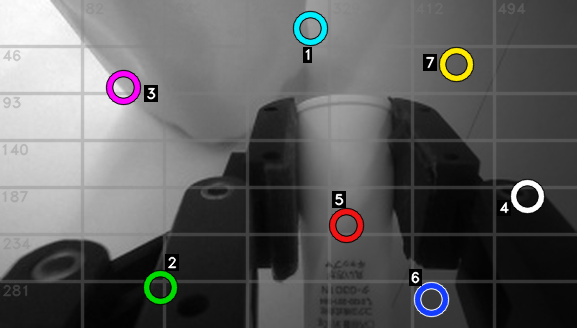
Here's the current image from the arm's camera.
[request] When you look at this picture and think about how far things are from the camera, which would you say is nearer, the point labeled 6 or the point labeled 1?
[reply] The point labeled 6 is the nearer one.
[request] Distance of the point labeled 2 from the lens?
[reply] The point labeled 2 sits about 0.057 m away.
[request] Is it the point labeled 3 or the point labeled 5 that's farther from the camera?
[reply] That's the point labeled 3.
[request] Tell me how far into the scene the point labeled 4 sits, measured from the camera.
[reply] The point labeled 4 sits about 0.073 m away.
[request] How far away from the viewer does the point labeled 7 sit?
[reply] Looks like 0.210 m.
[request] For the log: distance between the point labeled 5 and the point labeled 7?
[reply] I get 0.165 m.
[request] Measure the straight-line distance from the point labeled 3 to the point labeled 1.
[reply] It's about 0.109 m.
